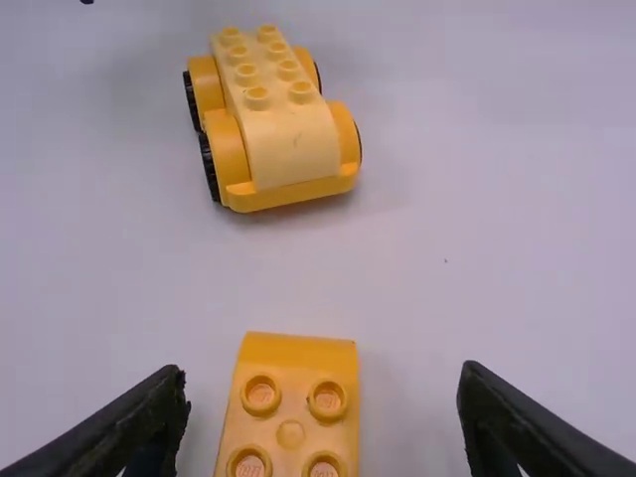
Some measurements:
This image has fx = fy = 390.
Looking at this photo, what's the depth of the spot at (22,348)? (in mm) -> 119 mm.
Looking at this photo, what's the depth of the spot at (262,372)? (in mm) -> 94 mm.
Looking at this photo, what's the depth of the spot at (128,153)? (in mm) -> 179 mm.
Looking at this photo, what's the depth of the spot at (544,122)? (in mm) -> 213 mm.
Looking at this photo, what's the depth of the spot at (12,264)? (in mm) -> 138 mm.
